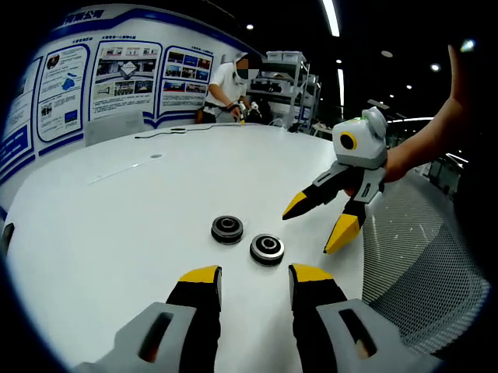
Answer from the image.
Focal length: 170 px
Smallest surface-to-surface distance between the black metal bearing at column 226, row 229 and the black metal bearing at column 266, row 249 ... 2 cm
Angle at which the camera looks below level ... 27 degrees
